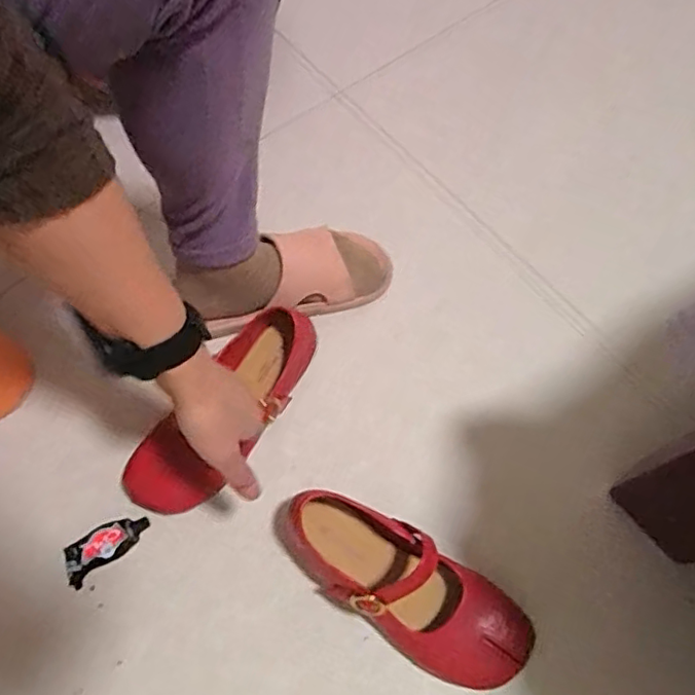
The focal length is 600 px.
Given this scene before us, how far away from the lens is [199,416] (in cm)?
44.0

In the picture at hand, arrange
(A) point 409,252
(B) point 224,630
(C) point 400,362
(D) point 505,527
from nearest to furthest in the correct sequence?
(B) point 224,630
(D) point 505,527
(C) point 400,362
(A) point 409,252

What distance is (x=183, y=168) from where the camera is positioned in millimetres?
488

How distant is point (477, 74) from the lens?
1.068 meters

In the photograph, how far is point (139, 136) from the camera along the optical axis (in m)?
0.458

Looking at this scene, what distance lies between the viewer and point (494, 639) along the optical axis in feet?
1.722

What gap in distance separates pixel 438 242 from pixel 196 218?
356 mm

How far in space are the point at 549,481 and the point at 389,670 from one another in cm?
24.9

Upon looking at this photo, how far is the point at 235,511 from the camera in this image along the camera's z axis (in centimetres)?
61.5

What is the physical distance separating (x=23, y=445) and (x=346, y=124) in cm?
59.4

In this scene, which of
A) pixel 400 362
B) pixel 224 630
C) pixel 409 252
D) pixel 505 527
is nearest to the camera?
pixel 224 630

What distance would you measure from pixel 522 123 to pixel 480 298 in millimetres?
489

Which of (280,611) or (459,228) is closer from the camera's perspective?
(280,611)

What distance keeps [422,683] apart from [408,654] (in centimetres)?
3.3

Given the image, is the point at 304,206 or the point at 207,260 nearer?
the point at 207,260

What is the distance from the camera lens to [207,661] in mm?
566

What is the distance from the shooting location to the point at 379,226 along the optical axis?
811mm

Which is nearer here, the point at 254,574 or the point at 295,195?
the point at 254,574

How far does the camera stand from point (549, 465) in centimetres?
63.6

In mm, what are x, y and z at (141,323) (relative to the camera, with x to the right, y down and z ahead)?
(-133, -16, 385)

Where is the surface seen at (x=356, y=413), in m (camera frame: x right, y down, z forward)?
(0.010, 0.077, 0.687)

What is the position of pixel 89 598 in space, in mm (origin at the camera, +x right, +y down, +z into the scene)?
(-255, 249, 589)

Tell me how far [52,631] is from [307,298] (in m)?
0.425
